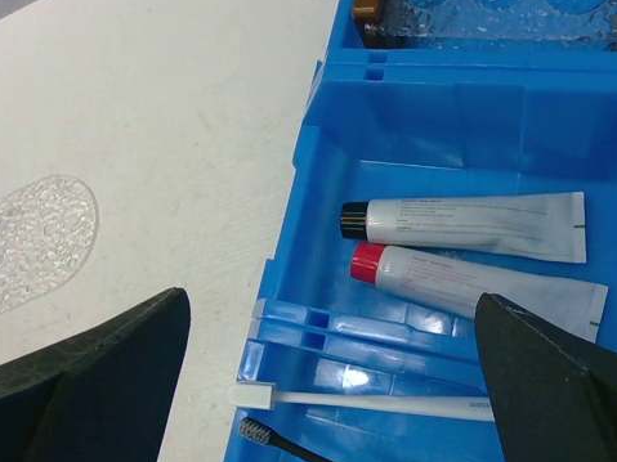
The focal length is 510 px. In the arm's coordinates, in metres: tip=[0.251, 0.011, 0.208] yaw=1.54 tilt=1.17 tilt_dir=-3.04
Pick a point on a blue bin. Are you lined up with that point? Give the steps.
Blue bin: pixel (510, 112)
Going straight down, the gripper lands at: (397, 336)
Offset right in the image: about 0.063 m
Offset up in the image: about 0.126 m
Image right, in the arm's axes = (cos(yaw), sin(yaw)) = (cos(1.54), sin(1.54)) = (0.031, 1.000)
Image up, in the arm's axes = (-sin(yaw), cos(yaw)) = (-1.000, 0.031)
Move = offset right * image right + offset up * image up = 0.063 * (0.031, 1.000) + 0.126 * (-1.000, 0.031) = (-0.124, 0.067) m
Goal = tip + move = (0.251, 0.011) + (-0.124, 0.067) = (0.127, 0.078) m
Distance to move = sqrt((-0.124)^2 + 0.067^2) = 0.141 m
Lined up (within 0.02 m)? 0.141 >= 0.02, so no
